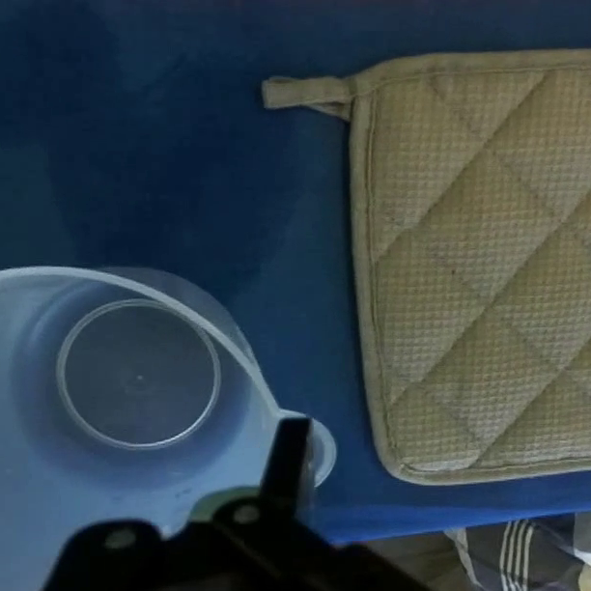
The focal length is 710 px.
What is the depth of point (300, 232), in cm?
33.4
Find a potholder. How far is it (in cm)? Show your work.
Location: (563, 167)
Opposite edges: (514, 54), (563, 471)
Apparent size = sqrt((563 - 514)**2 + (471 - 54)**2) = 420 px
Actual size ~ 21.3 cm
Depth = focal length * actual size / apparent size = 710 * 21.3 / 420 = 36.0 cm
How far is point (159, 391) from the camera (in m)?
0.348
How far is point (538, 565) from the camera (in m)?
0.798
